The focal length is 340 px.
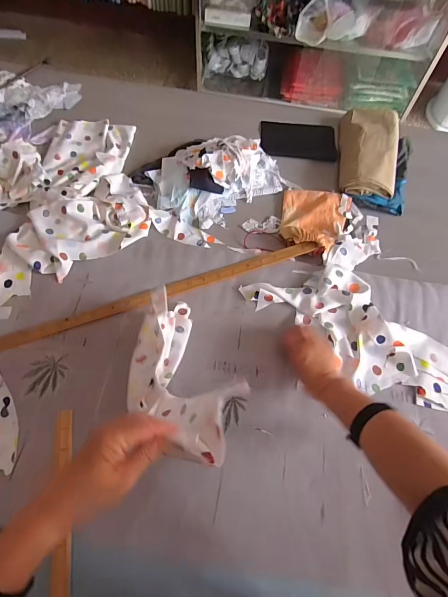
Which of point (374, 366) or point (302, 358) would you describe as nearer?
point (302, 358)

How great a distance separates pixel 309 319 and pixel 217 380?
0.223 m

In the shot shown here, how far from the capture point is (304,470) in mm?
572

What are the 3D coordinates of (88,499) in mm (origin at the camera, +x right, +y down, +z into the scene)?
(-127, 188, 311)

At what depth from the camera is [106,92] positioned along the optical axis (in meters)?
1.055

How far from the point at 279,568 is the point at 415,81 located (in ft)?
8.499

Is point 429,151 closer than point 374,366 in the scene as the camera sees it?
No

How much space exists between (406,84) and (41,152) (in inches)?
89.16

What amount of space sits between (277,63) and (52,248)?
7.302 feet

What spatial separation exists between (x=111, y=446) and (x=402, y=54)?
264.2 centimetres

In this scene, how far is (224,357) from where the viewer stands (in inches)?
25.51

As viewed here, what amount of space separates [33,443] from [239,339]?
406 millimetres

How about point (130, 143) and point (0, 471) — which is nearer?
point (0, 471)

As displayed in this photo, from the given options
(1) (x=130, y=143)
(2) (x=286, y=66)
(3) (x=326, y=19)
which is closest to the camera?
(1) (x=130, y=143)

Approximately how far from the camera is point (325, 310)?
0.683 metres

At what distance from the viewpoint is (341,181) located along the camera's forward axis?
0.860 metres

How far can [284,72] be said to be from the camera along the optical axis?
87.66 inches

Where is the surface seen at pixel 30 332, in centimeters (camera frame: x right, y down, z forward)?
(-37.6, 6.7, 64.9)

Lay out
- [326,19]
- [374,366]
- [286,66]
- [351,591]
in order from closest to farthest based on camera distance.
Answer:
[351,591]
[374,366]
[326,19]
[286,66]

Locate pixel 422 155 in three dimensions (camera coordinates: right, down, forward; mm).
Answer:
(689, -496, 1189)

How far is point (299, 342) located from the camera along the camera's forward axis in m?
0.596

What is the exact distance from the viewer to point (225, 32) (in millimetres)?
2166

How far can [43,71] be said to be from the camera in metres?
1.069
